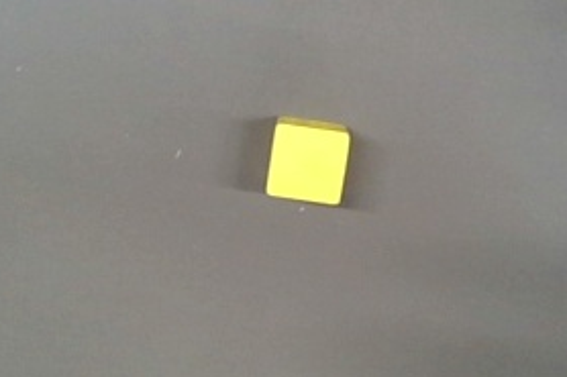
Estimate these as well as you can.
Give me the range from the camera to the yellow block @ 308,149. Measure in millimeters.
524 millimeters
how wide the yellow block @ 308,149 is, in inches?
1.9 inches
